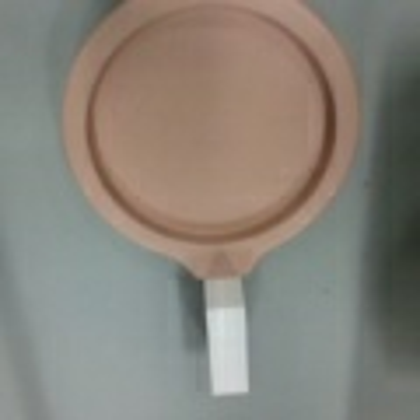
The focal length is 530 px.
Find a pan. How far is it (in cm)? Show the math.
Pixel: (211, 127)
Opposite edges: (89, 197), (330, 197)
Size in pixels = 330 - 89 = 241 px
Real size ≈ 11.6 cm
Depth = focal length × real size / size in pixels = 530 × 11.6 / 241 = 25.5 cm
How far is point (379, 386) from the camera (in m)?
0.339
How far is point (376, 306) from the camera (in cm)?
31.1
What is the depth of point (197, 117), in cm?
25.0
